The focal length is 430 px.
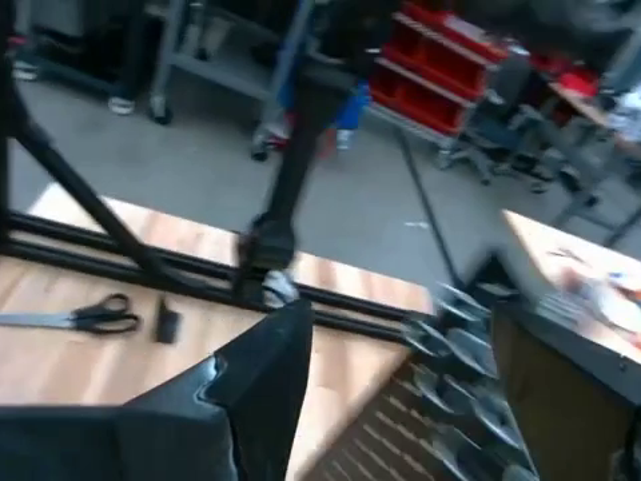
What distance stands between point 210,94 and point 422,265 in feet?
5.89

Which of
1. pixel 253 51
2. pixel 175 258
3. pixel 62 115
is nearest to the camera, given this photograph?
pixel 175 258

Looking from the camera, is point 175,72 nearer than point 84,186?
No

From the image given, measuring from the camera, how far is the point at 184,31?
8.180ft

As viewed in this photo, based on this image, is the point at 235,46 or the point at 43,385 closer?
the point at 43,385

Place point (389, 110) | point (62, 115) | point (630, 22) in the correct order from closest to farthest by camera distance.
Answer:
1. point (630, 22)
2. point (62, 115)
3. point (389, 110)

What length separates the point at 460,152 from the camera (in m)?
3.77

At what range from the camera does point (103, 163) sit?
2.00 meters

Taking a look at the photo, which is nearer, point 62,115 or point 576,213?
point 62,115

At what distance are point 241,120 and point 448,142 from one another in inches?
69.15

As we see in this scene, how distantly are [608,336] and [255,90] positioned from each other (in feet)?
6.63

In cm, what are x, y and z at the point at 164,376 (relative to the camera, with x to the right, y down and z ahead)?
(-21.0, 18.5, 60.4)

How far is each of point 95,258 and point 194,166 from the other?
5.369 feet

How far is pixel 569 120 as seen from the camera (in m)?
3.58

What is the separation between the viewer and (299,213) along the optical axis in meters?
2.37

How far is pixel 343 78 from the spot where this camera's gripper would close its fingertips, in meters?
0.47

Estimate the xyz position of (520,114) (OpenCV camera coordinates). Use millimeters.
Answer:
(1814, -1146, 3728)

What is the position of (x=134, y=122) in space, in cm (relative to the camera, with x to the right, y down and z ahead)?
(-97.0, -62.1, 234.6)

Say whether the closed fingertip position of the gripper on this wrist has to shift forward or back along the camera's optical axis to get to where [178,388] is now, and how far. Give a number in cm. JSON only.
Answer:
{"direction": "back", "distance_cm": 4.5}

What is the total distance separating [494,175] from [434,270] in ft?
6.69

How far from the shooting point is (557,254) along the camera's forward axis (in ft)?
4.42

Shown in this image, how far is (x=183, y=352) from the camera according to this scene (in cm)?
64.0

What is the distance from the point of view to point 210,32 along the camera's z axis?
2.77 m

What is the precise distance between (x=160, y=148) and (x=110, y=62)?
2.143ft

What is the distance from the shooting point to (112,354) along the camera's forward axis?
23.65 inches

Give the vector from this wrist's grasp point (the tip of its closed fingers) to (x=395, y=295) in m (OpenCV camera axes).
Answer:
(0.142, 0.099, 0.798)

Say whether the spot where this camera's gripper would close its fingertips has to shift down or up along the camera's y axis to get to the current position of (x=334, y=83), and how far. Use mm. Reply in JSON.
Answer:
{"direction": "up", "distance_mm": 211}
